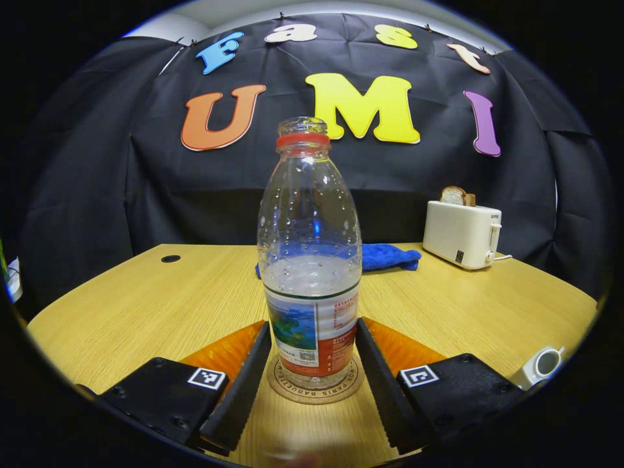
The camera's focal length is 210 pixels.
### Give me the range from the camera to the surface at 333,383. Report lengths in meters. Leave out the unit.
0.126

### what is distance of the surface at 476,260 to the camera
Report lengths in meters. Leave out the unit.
0.340

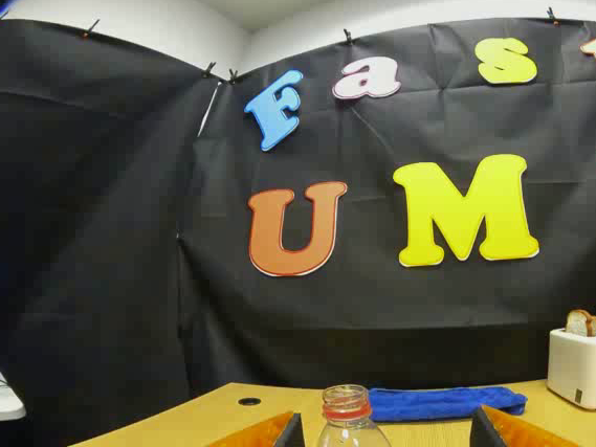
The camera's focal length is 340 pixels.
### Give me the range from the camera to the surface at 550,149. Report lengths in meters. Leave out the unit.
0.632

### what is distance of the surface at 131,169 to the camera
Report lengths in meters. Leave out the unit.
0.964

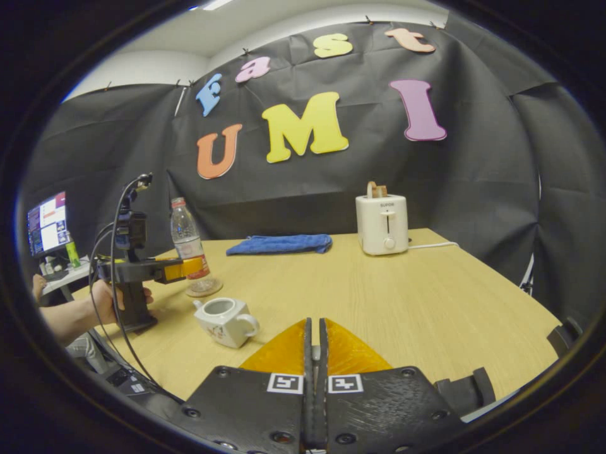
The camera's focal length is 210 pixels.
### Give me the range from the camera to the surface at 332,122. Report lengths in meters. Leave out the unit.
0.685

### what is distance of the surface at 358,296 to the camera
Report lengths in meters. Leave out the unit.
0.316

